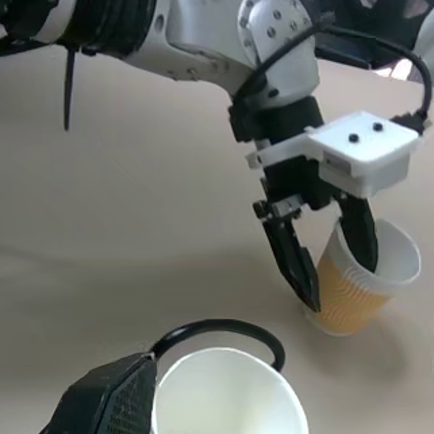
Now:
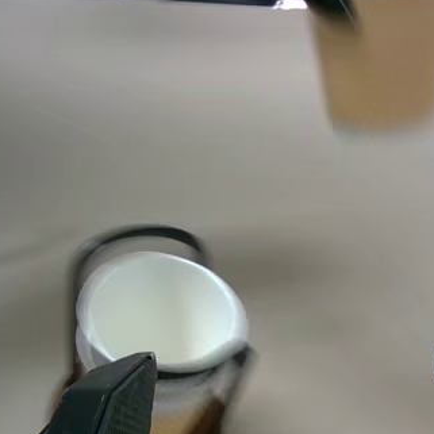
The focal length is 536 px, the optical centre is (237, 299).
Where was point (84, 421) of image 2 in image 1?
on the gripper
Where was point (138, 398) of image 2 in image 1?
on the gripper
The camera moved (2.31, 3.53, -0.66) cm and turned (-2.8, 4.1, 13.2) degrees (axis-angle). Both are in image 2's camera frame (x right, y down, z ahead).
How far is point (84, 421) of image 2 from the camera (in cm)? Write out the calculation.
In image 1: it moves with the camera, so can't triangulate
Depth ≈ 7.3 cm
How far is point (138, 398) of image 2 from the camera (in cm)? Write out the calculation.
In image 1: it moves with the camera, so can't triangulate
Depth ≈ 9.2 cm
